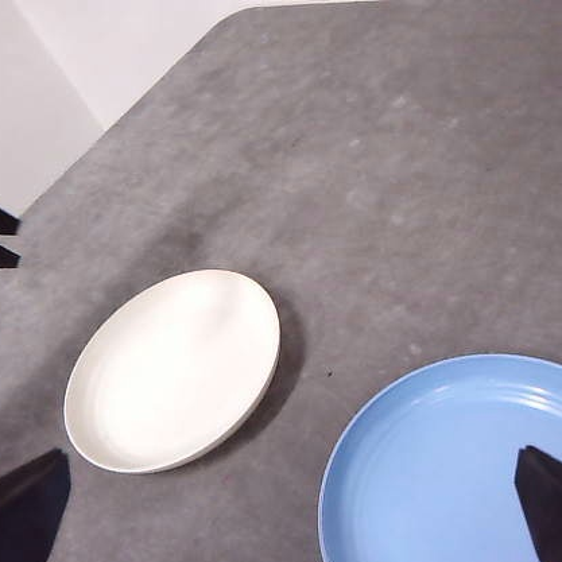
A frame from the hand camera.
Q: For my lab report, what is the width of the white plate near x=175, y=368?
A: Around 19.7 centimetres
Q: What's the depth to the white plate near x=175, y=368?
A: Around 52.9 centimetres
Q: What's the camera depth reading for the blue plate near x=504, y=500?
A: Around 36.2 centimetres
